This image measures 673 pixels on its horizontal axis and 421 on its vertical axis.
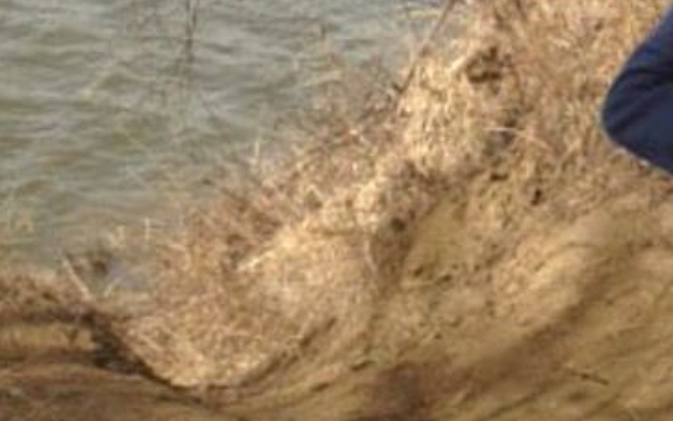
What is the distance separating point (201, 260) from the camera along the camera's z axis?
295 inches

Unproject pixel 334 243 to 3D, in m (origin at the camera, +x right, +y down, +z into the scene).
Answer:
(-0.01, 0.12, 6.37)

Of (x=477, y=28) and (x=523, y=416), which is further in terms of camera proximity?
(x=477, y=28)

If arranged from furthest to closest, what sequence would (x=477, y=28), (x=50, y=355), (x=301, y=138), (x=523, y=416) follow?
(x=301, y=138)
(x=477, y=28)
(x=50, y=355)
(x=523, y=416)

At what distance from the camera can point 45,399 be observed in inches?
191

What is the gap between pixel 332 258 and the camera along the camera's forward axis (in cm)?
632

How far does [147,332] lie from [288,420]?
197cm

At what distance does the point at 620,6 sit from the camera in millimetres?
6195

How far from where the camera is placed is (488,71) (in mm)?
6513

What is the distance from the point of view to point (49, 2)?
1032 centimetres

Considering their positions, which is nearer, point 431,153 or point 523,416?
point 523,416

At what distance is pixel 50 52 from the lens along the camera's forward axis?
9933 mm

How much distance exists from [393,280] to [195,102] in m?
3.98

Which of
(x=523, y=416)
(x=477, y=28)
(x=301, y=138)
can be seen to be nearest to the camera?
(x=523, y=416)

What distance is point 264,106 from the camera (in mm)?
9462

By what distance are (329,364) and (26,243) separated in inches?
137

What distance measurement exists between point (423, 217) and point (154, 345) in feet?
4.13

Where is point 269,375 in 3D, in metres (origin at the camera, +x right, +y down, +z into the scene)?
(-0.22, 0.53, 5.90)

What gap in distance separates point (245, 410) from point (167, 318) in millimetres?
1955

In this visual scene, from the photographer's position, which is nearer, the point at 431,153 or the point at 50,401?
the point at 50,401

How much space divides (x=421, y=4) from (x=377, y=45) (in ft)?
1.41

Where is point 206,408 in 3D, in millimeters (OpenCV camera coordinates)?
(-365, 558, 5124)

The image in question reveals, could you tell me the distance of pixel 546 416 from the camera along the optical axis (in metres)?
4.61
